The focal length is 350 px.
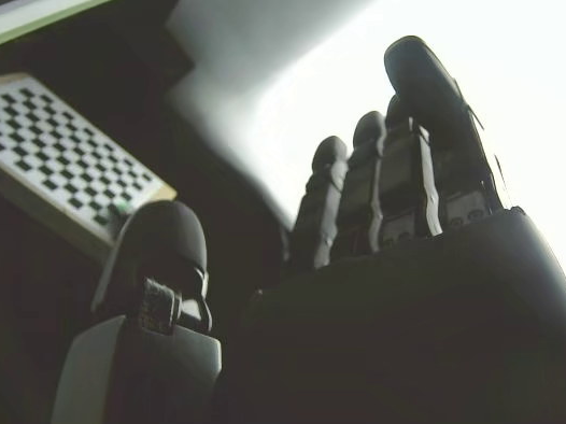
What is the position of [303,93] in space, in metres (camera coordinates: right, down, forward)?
(0.032, -0.178, 0.530)

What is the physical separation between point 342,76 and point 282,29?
0.10 m

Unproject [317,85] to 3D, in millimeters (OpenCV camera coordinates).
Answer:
(51, -182, 507)

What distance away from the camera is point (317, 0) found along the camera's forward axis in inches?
16.78

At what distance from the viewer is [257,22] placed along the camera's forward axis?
49.0 cm

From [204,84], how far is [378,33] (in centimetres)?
32.7

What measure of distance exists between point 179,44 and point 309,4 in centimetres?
25.4

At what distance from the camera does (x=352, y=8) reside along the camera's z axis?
41.0cm

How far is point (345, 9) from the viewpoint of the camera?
0.41 m

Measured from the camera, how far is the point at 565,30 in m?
0.31

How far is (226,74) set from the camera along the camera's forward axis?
1.925 ft

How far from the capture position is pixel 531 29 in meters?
0.33

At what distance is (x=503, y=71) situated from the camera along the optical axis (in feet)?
1.20

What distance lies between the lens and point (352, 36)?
43.2cm

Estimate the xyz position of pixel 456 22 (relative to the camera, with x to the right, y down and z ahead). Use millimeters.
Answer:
(185, -203, 361)

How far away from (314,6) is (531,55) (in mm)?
252
